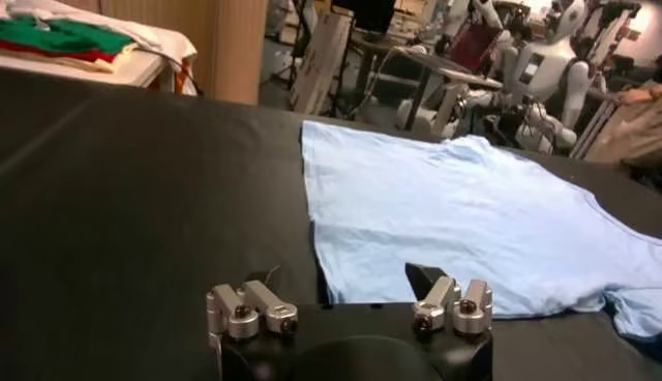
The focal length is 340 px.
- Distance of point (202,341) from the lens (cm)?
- The camera is 26.3cm from point (202,341).
